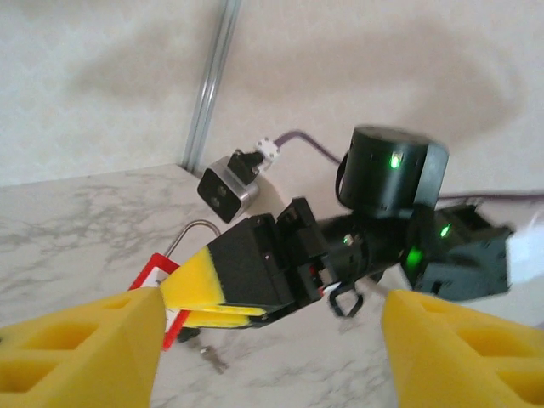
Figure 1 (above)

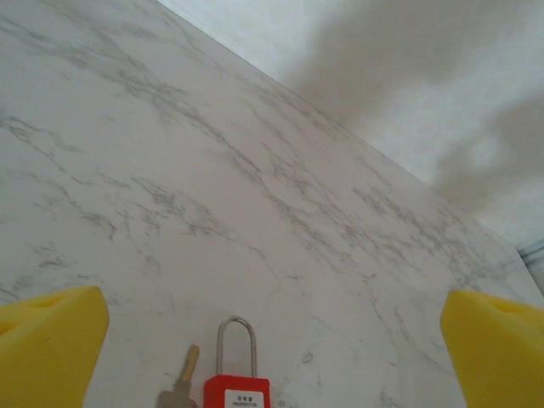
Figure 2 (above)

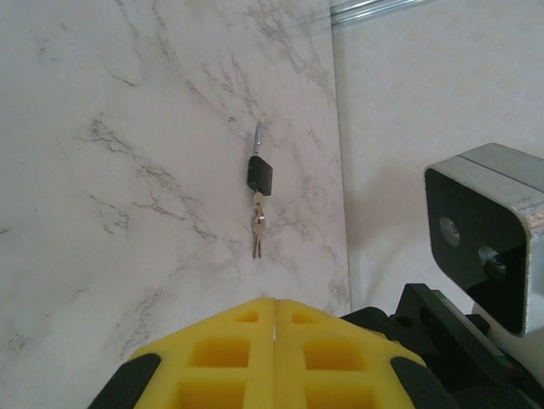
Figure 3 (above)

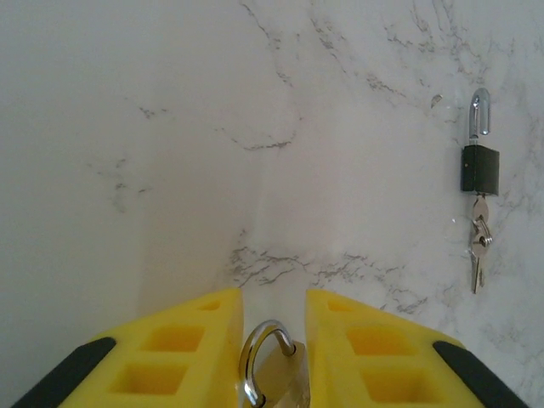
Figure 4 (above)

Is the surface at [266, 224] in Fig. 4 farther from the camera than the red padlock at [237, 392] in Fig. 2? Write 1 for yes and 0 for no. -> 0
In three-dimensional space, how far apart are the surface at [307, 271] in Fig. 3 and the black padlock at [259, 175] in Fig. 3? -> 7 in
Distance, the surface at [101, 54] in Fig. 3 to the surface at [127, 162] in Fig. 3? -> 2 in
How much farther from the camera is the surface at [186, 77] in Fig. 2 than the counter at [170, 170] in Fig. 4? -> 13 in
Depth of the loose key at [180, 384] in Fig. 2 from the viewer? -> 8 in
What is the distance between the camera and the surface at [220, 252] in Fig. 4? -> 4 in
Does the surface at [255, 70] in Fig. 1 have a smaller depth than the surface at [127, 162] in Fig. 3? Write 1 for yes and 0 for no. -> 0
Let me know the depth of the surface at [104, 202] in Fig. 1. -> 26 in
